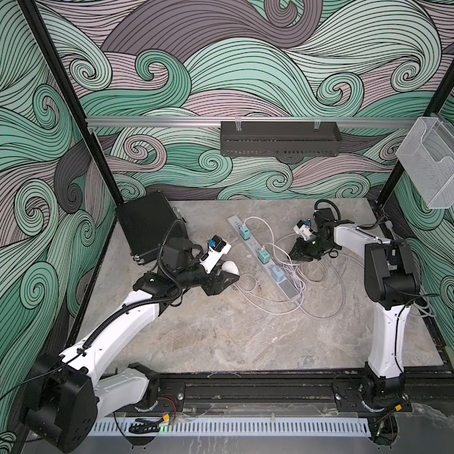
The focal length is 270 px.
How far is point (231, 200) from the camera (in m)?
1.259
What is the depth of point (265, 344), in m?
0.844
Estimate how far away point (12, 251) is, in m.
0.684
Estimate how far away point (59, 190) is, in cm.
86.5
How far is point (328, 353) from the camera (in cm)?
82.7
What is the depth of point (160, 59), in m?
0.830
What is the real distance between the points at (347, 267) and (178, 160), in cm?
77.9
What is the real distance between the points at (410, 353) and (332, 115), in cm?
80.6
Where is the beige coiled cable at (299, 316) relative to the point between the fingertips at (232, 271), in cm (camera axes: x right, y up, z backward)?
21.4, -16.9, -11.4
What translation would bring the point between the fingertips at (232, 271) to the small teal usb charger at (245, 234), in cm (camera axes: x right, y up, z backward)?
4.3, 9.6, -24.9
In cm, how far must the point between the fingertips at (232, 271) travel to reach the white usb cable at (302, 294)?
28.5
